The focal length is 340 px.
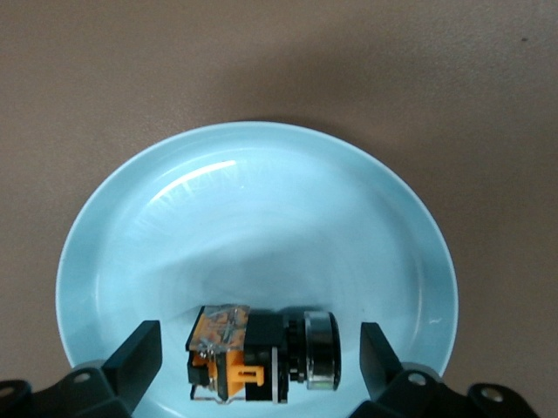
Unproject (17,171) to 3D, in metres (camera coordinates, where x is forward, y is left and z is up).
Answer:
(0.158, 0.124, 0.020)

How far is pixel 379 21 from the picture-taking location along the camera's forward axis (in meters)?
0.141

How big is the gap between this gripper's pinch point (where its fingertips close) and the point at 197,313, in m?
0.035

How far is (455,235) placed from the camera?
165 mm

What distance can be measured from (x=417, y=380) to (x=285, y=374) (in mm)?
59

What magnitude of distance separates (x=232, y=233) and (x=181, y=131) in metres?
0.052

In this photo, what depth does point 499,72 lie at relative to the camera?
14.6cm

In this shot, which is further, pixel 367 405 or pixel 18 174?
pixel 18 174

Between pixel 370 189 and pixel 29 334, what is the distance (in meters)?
0.193

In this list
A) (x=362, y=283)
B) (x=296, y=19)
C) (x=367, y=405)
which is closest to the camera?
(x=367, y=405)

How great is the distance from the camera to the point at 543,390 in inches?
7.38

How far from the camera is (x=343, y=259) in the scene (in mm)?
162

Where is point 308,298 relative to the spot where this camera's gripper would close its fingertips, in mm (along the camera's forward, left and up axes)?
(5, -24, 19)

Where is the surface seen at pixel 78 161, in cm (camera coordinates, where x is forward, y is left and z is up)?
(15.7, 9.5, 2.4)

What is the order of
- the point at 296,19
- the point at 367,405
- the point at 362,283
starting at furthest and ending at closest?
the point at 362,283 → the point at 296,19 → the point at 367,405

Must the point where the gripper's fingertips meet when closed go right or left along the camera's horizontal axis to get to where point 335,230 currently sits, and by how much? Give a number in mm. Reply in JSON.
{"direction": "right", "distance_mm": 35}

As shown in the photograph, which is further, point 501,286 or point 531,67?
point 501,286

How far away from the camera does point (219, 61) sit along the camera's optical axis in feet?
0.477

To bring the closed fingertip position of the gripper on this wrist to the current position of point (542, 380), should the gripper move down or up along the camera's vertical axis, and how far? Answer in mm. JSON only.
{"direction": "down", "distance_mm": 31}

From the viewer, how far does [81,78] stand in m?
0.147

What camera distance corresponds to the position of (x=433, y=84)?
0.483ft

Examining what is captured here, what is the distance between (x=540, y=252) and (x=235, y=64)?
0.172m

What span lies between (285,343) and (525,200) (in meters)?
0.132

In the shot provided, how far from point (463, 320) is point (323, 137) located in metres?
0.125

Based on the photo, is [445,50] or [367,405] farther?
[445,50]

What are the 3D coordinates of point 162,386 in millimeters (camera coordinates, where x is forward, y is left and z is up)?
(181, 64, -94)

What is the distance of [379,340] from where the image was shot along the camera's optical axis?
13.2 cm
